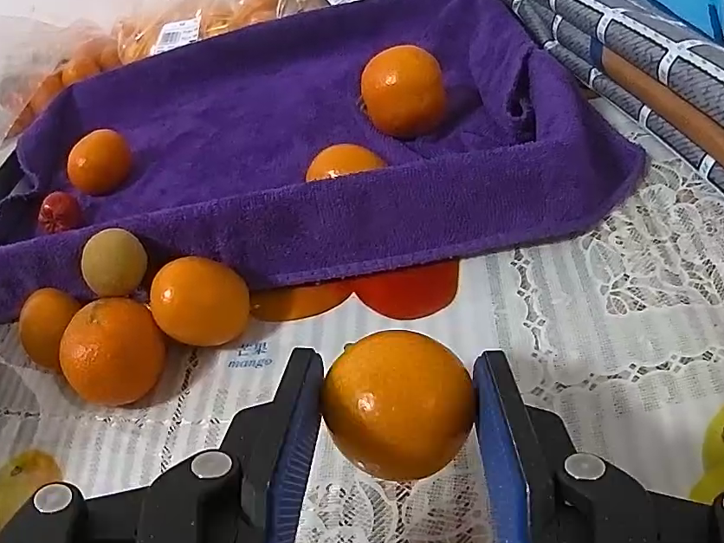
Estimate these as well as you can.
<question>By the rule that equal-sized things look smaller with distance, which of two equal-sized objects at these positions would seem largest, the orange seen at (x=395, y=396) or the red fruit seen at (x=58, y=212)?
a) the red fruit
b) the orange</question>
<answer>b</answer>
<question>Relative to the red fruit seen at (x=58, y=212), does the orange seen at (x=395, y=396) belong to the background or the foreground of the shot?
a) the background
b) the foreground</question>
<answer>b</answer>
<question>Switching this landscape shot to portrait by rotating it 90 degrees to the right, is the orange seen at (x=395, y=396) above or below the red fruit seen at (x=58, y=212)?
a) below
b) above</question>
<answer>a</answer>
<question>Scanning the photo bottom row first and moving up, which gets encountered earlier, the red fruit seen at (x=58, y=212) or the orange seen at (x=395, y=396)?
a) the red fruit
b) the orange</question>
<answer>b</answer>
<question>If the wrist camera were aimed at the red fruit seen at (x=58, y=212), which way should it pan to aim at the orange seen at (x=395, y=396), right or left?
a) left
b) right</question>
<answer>b</answer>
